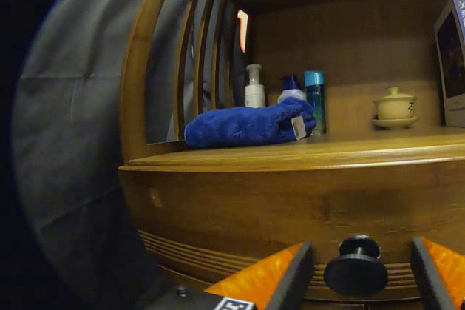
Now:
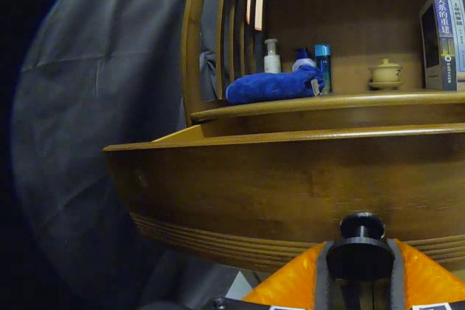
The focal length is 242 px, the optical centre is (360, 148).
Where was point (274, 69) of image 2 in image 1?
[256, 103]
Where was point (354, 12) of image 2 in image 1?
[354, 31]
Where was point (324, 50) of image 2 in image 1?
[316, 78]
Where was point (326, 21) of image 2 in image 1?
[321, 41]
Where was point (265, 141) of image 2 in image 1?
moved
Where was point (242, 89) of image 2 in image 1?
[200, 130]
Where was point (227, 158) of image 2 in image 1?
moved
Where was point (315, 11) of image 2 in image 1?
[307, 30]
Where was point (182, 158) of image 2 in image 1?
moved
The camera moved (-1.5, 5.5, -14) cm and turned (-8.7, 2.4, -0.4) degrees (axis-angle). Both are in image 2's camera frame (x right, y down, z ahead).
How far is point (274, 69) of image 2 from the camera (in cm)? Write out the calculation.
Match in image 1: (256, 103)
Lens distortion: too large to triangulate
Depth by eye ≈ 61.0 cm
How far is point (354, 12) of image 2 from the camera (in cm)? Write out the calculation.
Match in image 1: (354, 31)
Lens distortion: too large to triangulate
Depth by eye ≈ 61.1 cm
